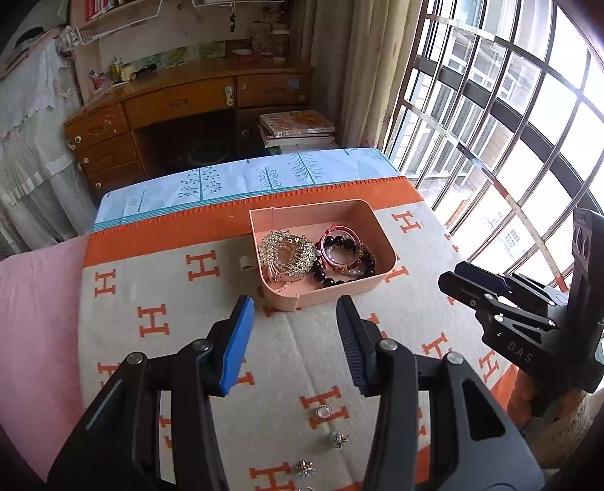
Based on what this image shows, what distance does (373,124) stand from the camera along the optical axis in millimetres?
645

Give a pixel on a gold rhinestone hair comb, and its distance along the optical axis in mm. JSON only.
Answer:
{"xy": [289, 254], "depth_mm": 298}

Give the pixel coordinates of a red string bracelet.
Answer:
[335,245]

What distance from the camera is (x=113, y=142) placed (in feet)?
2.468

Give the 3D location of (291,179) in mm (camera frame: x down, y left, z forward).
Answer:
(-111, 9, 434)

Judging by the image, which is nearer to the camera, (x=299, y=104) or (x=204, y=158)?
(x=299, y=104)

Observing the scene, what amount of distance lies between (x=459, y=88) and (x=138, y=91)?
3.914 ft

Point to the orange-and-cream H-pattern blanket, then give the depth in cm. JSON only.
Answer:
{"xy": [159, 317], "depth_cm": 25.5}

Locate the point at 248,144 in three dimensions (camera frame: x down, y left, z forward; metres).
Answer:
(-0.451, 0.232, 1.049)

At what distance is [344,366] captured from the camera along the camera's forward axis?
242mm

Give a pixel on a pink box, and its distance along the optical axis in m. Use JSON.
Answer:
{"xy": [352, 215], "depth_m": 0.367}

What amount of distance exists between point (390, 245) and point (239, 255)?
0.210 meters

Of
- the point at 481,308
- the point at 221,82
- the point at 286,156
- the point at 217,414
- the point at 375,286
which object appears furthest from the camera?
the point at 221,82

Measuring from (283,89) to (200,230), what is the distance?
2.770 ft

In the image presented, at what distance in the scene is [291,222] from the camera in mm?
347

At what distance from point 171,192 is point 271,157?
0.219 m

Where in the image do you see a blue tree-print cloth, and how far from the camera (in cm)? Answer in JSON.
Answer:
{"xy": [227, 181], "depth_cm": 41.9}

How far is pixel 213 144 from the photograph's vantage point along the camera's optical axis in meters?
1.181

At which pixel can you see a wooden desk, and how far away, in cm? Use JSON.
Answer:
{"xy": [181, 102], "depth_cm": 77.2}

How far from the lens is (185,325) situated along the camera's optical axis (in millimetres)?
255

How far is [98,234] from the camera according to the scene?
31.5 cm

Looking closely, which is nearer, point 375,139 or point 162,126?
point 375,139

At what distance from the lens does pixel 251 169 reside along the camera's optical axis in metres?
0.446
